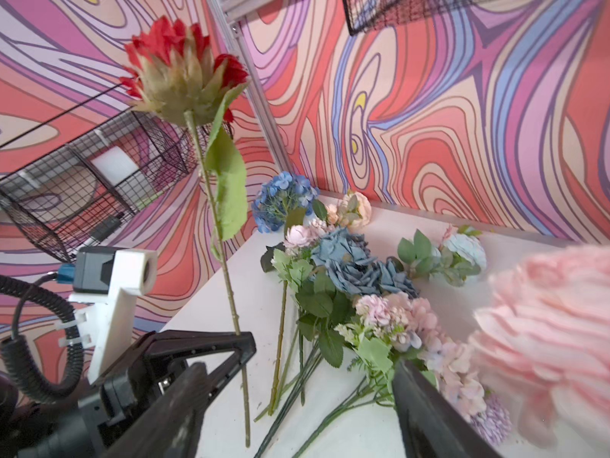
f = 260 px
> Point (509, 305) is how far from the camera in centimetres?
Estimated at 10.4 centimetres.
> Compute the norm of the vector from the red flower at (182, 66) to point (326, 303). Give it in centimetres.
Somewhere around 32.1 centimetres.
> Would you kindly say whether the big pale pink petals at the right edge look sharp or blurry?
They look blurry
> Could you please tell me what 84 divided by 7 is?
84 divided by 7 is 12.
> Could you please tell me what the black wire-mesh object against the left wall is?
A wire basket
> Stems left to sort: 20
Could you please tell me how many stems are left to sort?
There are 20 stems left to sort.
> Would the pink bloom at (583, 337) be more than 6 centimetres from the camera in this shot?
yes
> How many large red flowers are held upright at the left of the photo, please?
There is one large red flower held upright.
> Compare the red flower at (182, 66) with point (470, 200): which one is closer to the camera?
The red flower at (182, 66) is closer to the camera.
